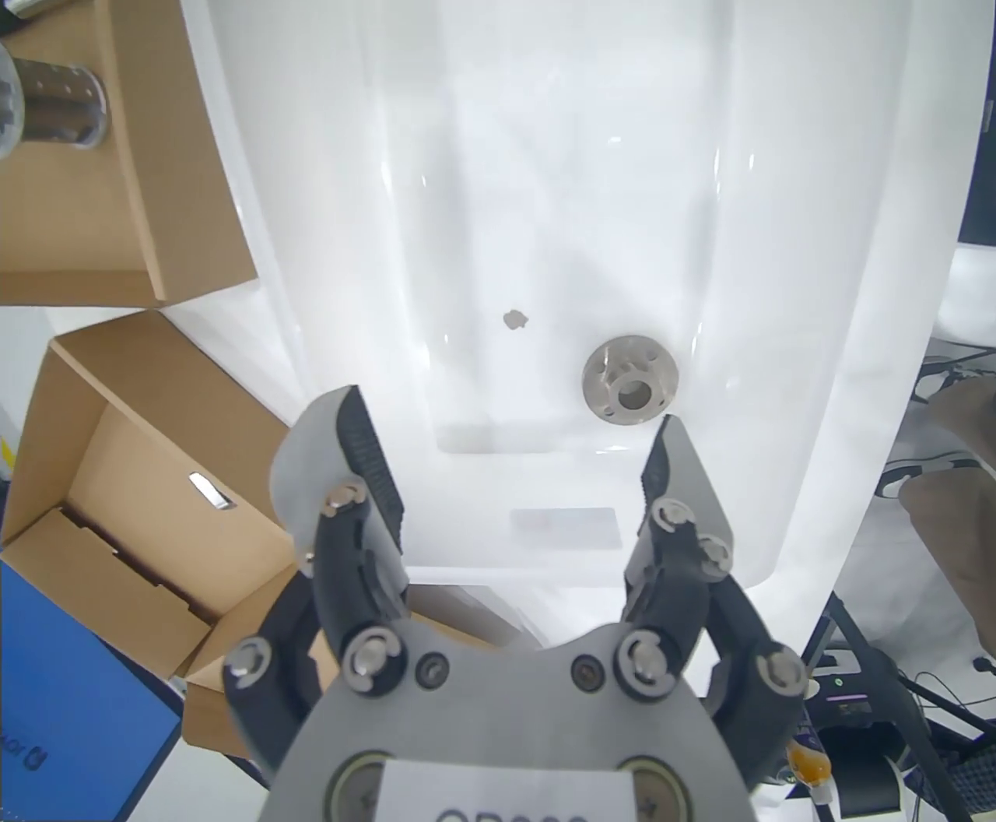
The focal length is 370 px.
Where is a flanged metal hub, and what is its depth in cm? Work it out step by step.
Position in the image: (632, 381)
Endpoints: (582, 380), (678, 380)
Apparent span = 678 - 582 = 96 px
True span ≈ 5.3 cm
Distance = focal length × true span / apparent span = 370 × 5.3 / 96 = 20.4 cm
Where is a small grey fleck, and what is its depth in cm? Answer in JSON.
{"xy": [515, 317], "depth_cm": 21.4}
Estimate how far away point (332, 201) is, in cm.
19.5
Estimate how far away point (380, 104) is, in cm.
17.2
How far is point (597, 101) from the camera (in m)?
0.163
